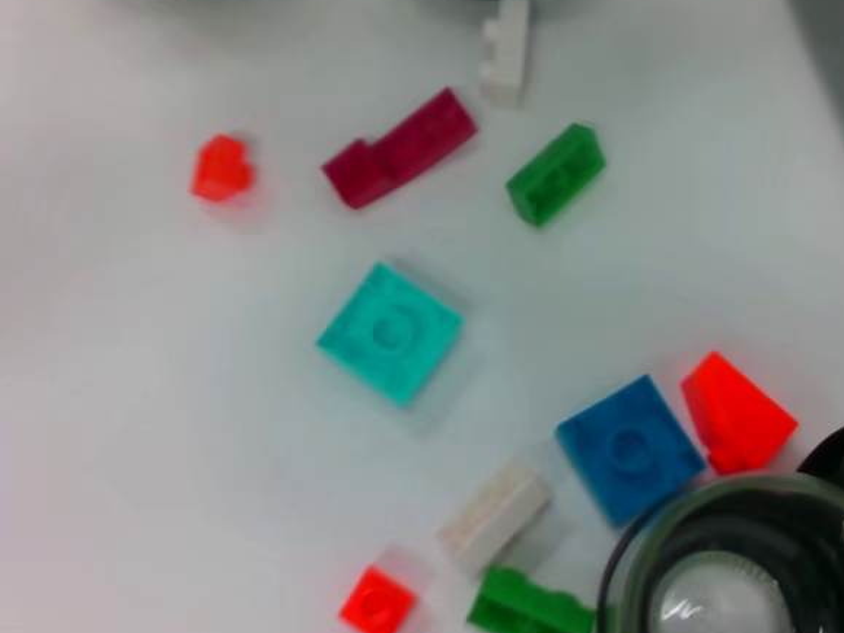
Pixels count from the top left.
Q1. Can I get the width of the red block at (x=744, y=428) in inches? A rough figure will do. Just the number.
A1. 1

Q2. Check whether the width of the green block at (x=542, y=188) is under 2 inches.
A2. Yes

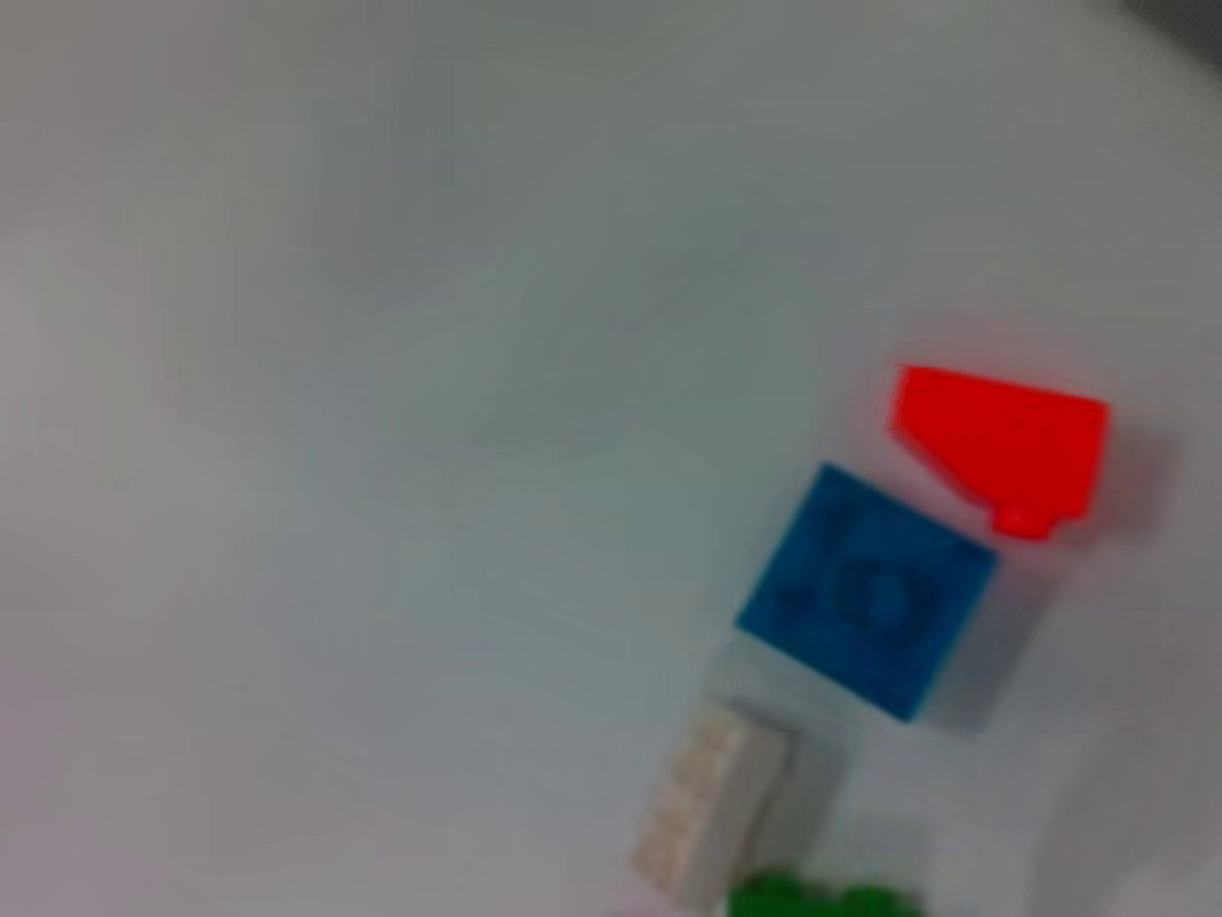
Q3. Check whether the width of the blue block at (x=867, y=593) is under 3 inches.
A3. Yes

